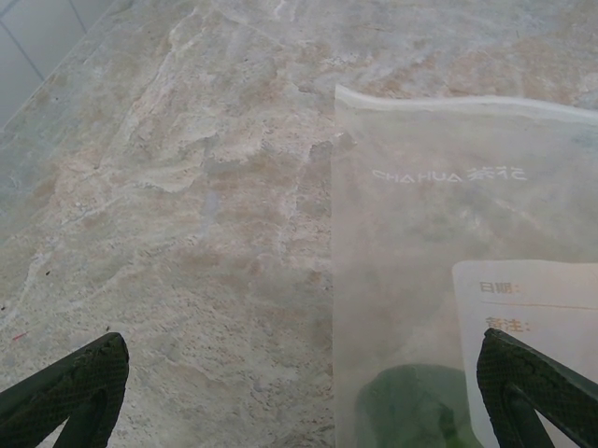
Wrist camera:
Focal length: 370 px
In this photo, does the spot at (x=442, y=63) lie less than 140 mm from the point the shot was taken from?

No.

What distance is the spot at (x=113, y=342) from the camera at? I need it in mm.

Roughly 89 mm.

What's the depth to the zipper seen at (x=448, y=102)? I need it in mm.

Roughly 271 mm.

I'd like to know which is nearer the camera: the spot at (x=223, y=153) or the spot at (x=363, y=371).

The spot at (x=363, y=371).

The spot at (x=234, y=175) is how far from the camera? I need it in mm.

Roughly 240 mm.

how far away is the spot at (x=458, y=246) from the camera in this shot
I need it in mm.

Roughly 208 mm.

